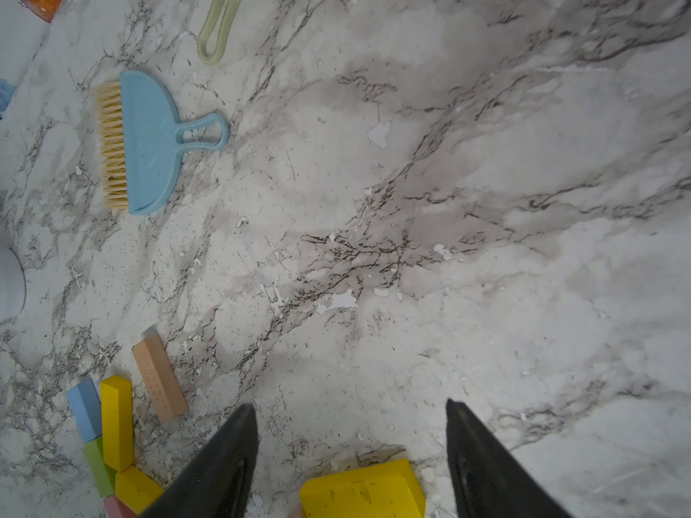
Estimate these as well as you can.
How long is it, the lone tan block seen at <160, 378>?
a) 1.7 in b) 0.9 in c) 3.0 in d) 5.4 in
c
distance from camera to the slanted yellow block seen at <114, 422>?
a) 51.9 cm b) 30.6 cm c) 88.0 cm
b
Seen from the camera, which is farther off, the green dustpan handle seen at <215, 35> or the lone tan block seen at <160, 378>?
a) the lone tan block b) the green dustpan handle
a
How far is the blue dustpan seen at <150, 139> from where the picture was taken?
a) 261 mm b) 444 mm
a
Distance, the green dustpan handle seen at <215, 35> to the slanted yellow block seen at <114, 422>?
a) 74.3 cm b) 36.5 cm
b
